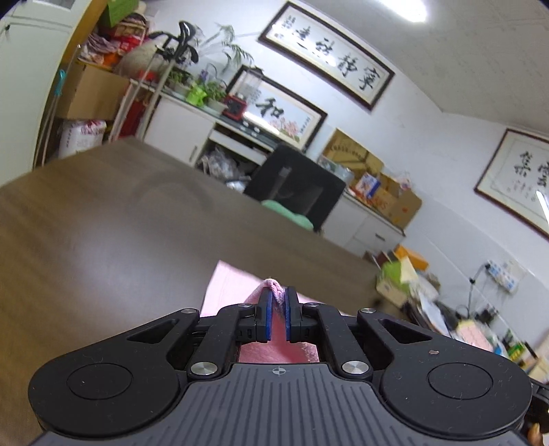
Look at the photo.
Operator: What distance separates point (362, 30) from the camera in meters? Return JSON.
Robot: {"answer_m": 1.55}
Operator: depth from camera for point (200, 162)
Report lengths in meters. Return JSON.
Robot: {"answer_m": 1.57}
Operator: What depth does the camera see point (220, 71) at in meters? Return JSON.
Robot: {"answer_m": 1.72}
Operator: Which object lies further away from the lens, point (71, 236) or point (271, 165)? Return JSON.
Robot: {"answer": "point (271, 165)"}
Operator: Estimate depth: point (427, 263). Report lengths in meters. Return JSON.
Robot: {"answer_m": 1.46}
